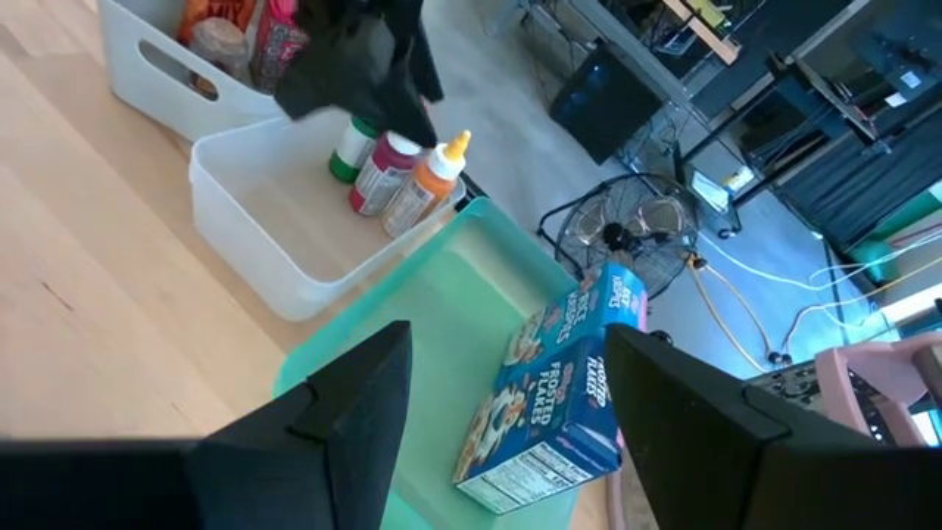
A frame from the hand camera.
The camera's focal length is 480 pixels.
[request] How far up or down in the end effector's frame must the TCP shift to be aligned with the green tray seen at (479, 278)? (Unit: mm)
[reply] down 121 millimetres
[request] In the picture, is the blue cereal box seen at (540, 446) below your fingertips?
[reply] yes
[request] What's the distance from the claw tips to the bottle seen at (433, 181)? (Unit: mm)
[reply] 285 millimetres
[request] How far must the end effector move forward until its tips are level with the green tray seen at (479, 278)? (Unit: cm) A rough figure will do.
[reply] 33 centimetres
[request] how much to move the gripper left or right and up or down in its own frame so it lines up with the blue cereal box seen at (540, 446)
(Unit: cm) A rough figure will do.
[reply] right 3 centimetres and down 13 centimetres
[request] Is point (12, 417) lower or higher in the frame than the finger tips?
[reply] lower
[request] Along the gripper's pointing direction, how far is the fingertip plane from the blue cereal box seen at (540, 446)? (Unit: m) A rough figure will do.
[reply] 0.12 metres
